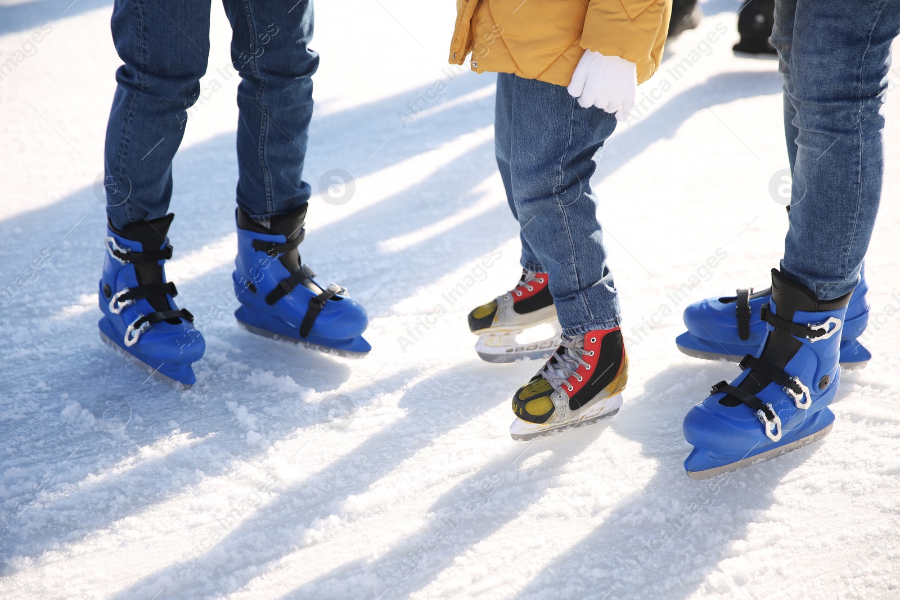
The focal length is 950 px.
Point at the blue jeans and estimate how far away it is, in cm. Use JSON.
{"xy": [557, 195], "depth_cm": 151.0}
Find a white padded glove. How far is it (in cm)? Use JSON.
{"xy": [605, 84], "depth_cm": 137.8}
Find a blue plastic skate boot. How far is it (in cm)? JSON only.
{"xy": [772, 386], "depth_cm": 151.9}
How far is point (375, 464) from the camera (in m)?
1.563
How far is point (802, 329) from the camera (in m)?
1.480
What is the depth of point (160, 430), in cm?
163.3
